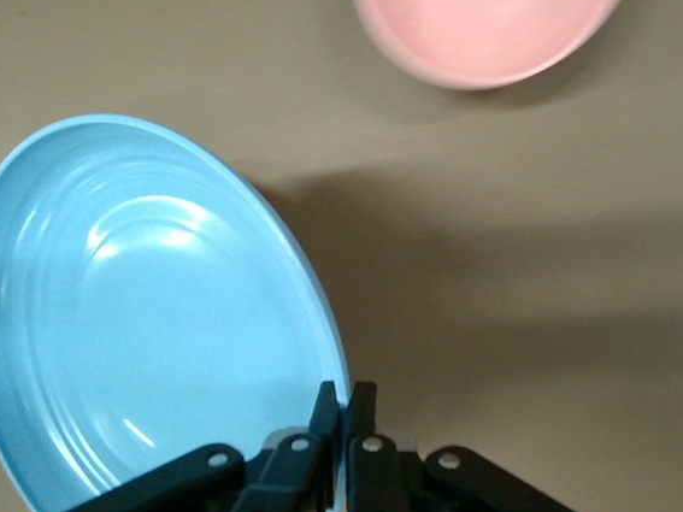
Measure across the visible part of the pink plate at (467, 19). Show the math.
Physical size ≈ 12.0 cm
Opposite edges: (361, 19), (605, 19)
Apparent size = 605 - 361 = 244 px
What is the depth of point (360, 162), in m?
0.314
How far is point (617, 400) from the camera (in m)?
0.302
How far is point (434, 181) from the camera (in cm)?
30.6
